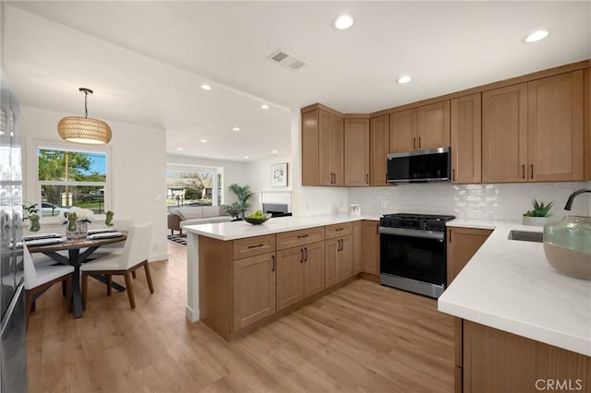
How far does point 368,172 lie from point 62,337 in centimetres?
384

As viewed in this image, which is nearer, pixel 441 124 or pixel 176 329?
pixel 176 329

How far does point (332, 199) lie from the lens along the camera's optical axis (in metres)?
4.04

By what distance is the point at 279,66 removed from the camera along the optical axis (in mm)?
2348

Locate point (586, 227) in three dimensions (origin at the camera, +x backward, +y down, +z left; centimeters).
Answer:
(-81, 10, -95)

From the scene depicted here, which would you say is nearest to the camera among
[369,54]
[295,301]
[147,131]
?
[369,54]

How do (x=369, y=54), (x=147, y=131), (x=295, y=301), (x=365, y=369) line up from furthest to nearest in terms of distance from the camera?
1. (x=147, y=131)
2. (x=295, y=301)
3. (x=369, y=54)
4. (x=365, y=369)

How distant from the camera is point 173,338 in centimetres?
214

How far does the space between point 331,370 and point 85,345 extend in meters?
2.00

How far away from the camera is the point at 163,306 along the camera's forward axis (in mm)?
2748

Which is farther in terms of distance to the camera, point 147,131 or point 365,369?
point 147,131

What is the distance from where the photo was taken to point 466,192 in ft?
10.4

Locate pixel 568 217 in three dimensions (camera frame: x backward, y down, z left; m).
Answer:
(-0.94, 0.08, -1.03)

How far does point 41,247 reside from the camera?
2.39m

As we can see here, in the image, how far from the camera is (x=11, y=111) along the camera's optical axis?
3.61 feet

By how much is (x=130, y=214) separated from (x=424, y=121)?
482 cm

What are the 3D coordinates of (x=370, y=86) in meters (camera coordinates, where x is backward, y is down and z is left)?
(-2.80, -1.24, -0.85)

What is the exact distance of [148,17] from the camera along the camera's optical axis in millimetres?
1705

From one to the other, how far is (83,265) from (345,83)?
3513mm

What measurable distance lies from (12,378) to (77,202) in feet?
12.7

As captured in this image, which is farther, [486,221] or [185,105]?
[185,105]

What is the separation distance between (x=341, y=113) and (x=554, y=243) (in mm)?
3155

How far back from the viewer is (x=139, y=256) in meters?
2.92
